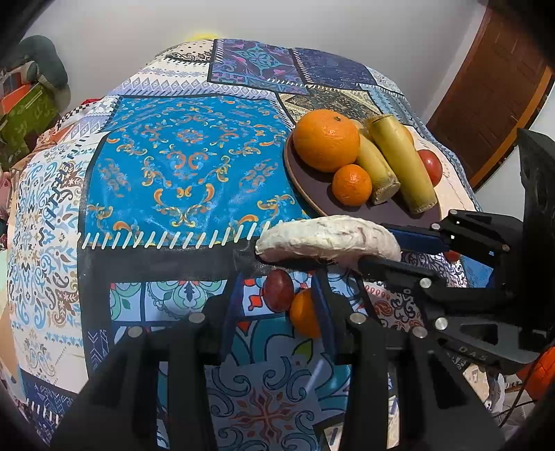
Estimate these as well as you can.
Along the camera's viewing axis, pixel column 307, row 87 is 37.9 cm out.
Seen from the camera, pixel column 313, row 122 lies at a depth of 17.4 cm.
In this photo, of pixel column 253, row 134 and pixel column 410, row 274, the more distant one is pixel column 253, row 134.
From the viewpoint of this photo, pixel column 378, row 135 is 19.2 cm away.
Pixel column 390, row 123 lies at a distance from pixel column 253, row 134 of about 14.9 cm.
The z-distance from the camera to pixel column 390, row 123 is 18.1 cm.
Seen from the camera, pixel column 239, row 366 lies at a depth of 10.5 cm.
